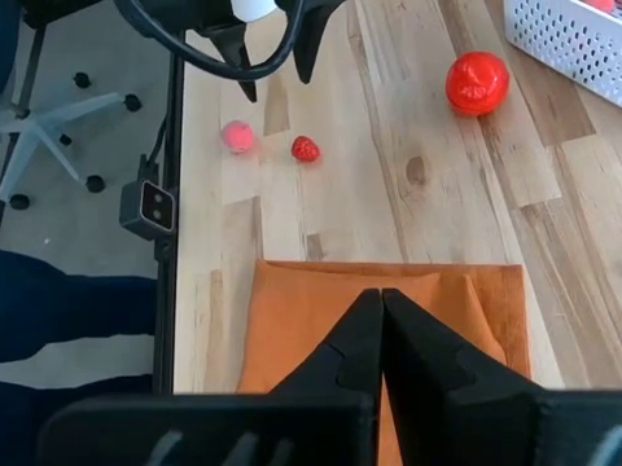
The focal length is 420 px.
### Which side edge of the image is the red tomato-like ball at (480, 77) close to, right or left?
right

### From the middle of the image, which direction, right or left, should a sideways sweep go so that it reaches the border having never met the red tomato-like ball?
left

